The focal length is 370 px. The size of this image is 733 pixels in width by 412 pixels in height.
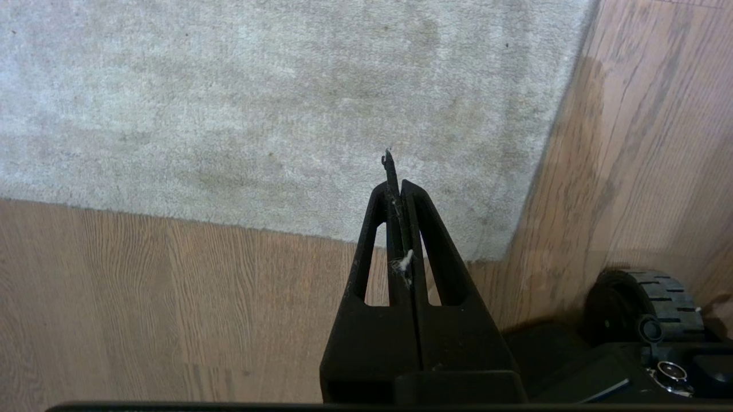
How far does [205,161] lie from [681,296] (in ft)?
1.95

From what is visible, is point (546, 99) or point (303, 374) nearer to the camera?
point (546, 99)

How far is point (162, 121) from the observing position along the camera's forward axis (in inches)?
18.13

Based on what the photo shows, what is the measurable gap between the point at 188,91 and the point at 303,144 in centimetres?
14.9

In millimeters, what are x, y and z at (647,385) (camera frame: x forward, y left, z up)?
(326, -245, -155)

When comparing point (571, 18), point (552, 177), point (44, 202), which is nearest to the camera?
point (571, 18)

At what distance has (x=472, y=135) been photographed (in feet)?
1.48

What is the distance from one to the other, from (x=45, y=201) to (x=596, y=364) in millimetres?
711

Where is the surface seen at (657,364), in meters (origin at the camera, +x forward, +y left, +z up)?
(0.355, -0.277, -0.148)

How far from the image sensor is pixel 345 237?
0.51 meters

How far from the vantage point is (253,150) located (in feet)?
1.54

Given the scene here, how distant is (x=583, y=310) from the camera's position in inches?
22.05

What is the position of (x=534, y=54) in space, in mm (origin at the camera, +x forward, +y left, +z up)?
(413, -184, 174)

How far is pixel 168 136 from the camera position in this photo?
468 mm

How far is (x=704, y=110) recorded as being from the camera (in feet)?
1.45

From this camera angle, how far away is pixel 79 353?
0.63 meters

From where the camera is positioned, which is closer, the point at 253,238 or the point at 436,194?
the point at 436,194

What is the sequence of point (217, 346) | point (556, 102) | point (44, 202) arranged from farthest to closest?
point (217, 346)
point (44, 202)
point (556, 102)

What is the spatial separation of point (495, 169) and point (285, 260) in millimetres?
313

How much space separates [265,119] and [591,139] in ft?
1.32

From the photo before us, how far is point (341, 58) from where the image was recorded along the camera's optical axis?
424 millimetres

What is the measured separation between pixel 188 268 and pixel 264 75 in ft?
1.02

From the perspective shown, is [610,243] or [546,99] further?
[610,243]
